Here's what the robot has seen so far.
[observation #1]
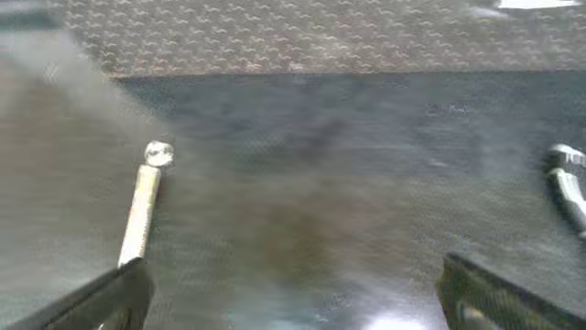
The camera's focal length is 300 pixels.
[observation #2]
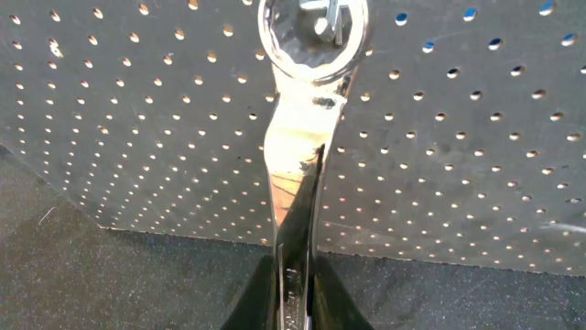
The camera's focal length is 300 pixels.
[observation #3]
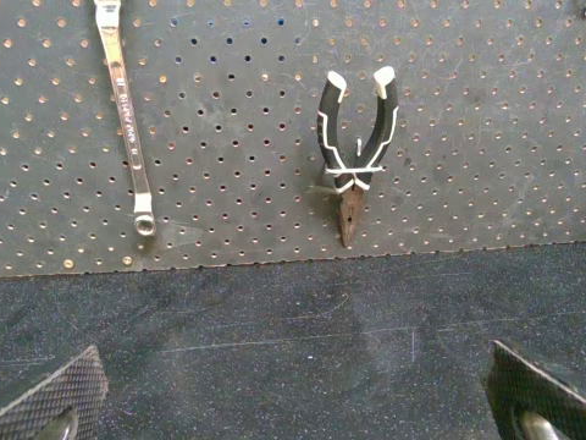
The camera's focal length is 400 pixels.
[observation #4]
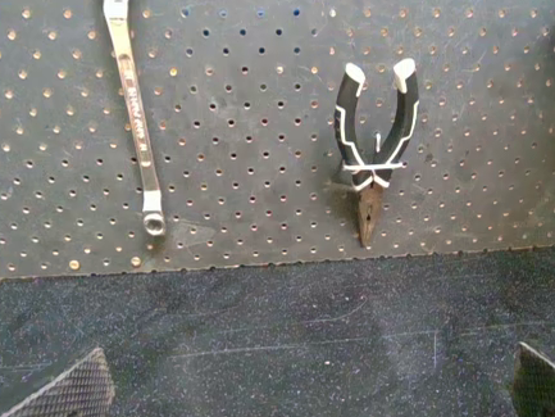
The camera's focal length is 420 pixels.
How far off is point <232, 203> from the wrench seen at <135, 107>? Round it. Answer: Roughly 11 centimeters.
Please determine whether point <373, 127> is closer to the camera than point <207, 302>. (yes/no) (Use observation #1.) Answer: No.
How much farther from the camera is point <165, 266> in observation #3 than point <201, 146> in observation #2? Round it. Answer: 16 centimeters.
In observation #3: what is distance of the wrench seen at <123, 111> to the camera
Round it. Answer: Roughly 30 centimeters.
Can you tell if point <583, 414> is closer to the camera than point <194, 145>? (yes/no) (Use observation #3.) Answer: Yes.
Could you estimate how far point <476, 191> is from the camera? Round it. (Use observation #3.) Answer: Roughly 38 centimeters.
